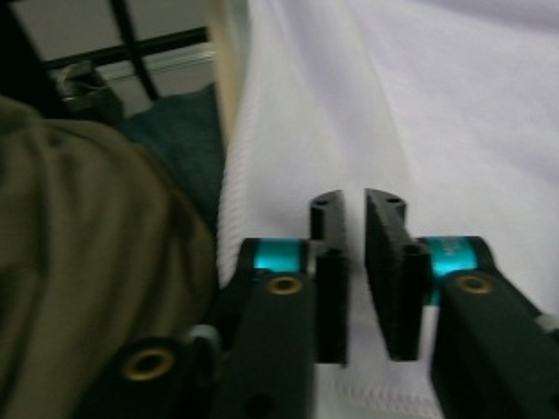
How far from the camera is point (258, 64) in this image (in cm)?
18.2

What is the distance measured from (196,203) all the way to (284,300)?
0.292m

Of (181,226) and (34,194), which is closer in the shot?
(34,194)

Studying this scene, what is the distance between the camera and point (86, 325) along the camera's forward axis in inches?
8.93

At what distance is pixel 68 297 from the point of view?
0.227m

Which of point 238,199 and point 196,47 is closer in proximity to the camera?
point 238,199

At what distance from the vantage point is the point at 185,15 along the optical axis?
1349 millimetres

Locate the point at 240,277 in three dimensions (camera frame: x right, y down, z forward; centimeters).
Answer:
(-0.8, 1.4, 7.8)

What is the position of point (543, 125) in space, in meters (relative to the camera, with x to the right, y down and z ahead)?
(0.146, -0.047, 0.199)

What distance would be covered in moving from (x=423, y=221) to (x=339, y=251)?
10.6cm

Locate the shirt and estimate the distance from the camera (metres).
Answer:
(513,112), 0.204 metres

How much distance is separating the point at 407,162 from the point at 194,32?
1291 mm

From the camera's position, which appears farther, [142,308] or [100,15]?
[100,15]

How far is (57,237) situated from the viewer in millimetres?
237

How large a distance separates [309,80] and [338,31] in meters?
0.030

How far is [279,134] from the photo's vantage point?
0.558 ft

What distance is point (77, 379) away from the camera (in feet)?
0.716

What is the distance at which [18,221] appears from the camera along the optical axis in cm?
23.1
